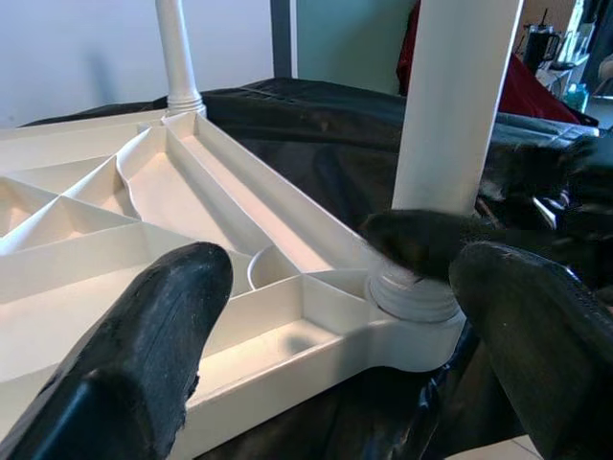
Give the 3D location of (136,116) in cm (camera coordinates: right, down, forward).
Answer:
(-22.5, -14.2, 50.1)

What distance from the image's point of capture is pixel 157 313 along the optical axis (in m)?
0.066

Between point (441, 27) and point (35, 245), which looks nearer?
point (441, 27)

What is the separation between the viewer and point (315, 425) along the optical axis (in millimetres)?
175

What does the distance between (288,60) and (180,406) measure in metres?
0.935

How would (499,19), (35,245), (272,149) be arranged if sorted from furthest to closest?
(272,149)
(35,245)
(499,19)

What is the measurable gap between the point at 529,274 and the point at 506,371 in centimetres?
2.2

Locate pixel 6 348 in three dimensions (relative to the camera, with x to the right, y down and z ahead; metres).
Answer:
(-0.150, 0.060, 0.192)

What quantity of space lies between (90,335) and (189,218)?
250mm

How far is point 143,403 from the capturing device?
6.0 cm

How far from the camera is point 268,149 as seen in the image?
17.75 inches

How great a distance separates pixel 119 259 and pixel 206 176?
0.378 feet

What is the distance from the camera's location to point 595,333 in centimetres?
6.1

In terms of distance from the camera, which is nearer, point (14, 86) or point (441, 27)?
point (441, 27)

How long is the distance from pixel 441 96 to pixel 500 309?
0.096 meters

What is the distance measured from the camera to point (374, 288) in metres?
0.198

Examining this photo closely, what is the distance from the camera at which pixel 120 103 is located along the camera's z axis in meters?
0.625

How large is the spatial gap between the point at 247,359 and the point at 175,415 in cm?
12.2

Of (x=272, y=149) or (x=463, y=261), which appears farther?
(x=272, y=149)

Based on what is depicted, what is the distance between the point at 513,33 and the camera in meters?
0.141

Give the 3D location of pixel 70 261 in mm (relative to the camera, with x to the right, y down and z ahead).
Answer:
(-148, 21, 239)

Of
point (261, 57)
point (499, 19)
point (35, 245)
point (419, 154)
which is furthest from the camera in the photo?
point (261, 57)

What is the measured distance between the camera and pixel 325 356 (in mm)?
181
